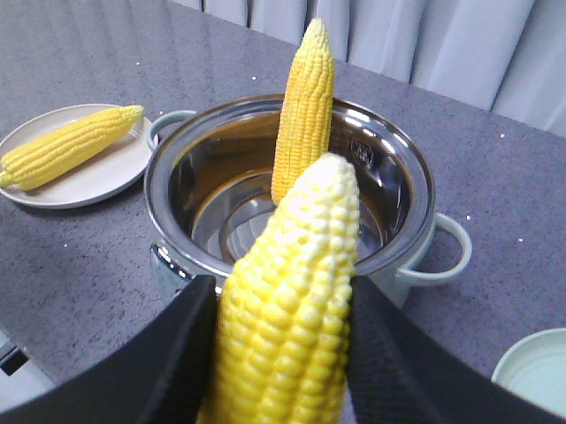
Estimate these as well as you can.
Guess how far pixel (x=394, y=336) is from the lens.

It's 8.6 cm away.

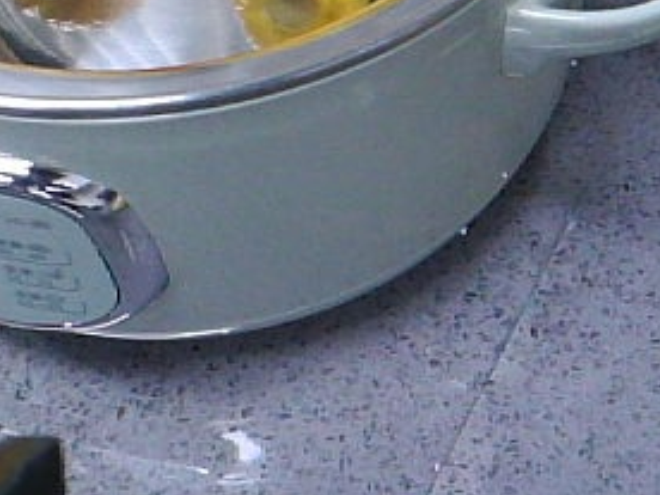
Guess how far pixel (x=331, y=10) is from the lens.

It's 35.3 cm away.

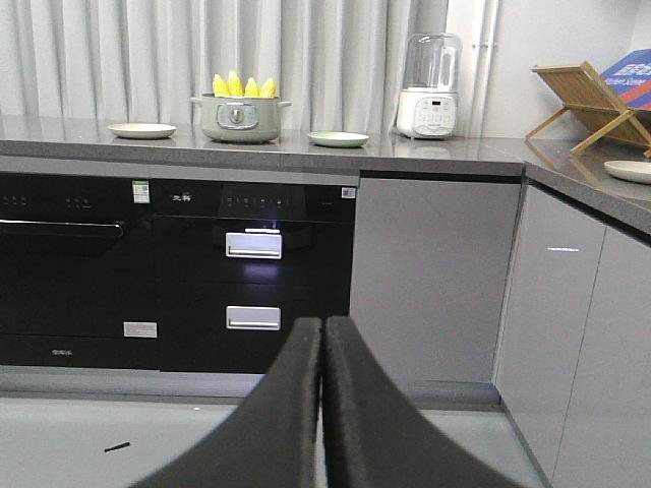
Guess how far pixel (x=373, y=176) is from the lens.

It's 143.3 cm away.

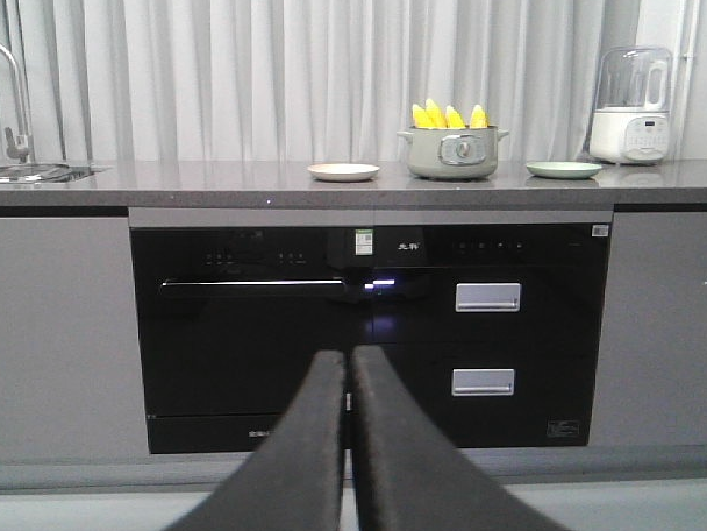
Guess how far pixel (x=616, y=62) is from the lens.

It's 185.5 cm away.

